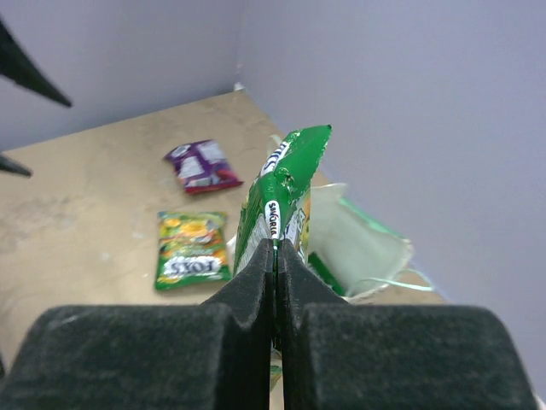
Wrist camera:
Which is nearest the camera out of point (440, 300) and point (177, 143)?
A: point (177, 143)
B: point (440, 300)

B

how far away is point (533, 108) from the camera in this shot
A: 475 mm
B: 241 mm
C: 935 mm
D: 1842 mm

A

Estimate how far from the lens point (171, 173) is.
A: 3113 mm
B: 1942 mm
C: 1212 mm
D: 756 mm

D

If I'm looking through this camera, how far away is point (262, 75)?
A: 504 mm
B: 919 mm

B

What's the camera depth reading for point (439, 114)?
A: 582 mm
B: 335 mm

A

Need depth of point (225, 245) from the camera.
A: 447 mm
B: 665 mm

B

